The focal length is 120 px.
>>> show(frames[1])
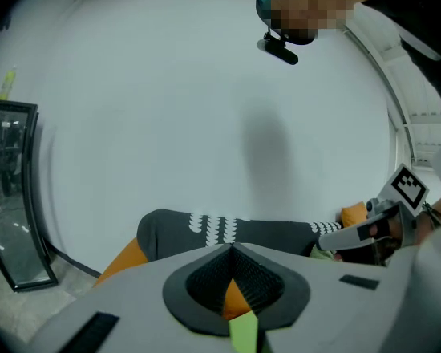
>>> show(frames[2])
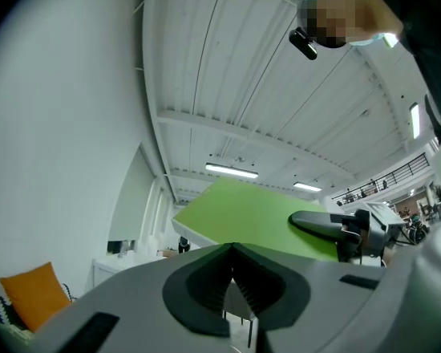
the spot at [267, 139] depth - 2021 millimetres
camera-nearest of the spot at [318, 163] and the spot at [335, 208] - the spot at [318, 163]
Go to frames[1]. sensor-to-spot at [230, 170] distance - 476 millimetres
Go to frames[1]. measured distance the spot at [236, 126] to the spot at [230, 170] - 175 millimetres
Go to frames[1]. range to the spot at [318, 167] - 527 millimetres
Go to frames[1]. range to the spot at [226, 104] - 451 millimetres
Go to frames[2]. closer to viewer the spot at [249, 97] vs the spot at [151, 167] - the spot at [249, 97]
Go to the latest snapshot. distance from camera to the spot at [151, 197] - 2942 millimetres
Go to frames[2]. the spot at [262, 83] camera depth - 1298 millimetres
